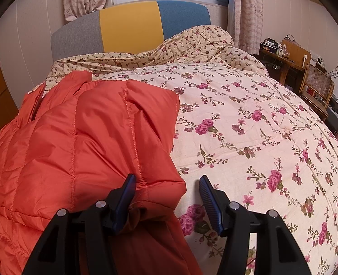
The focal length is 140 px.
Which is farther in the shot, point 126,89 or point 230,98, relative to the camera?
point 230,98

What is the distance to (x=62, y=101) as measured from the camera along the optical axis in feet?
0.62

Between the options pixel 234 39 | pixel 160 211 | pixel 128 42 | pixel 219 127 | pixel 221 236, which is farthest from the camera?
pixel 234 39

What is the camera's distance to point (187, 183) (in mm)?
126

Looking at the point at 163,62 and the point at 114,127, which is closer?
the point at 114,127

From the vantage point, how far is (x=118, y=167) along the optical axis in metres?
0.11

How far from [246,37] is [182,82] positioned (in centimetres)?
115.9

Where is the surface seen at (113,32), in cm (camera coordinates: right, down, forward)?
(-32.6, -64.5, 62.4)

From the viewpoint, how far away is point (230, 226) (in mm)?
60

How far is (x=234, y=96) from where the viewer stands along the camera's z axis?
0.23 meters

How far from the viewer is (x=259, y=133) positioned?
0.17 m

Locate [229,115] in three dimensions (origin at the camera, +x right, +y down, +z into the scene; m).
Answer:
(0.090, -0.034, 0.195)

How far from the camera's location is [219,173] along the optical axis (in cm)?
13.0

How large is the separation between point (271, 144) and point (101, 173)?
0.20 metres

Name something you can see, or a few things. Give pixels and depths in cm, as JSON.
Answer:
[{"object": "floral bedspread", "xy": [246, 128], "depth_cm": 17.4}]

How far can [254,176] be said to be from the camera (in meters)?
0.12

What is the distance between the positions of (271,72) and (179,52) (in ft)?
3.40

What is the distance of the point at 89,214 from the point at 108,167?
0.183ft
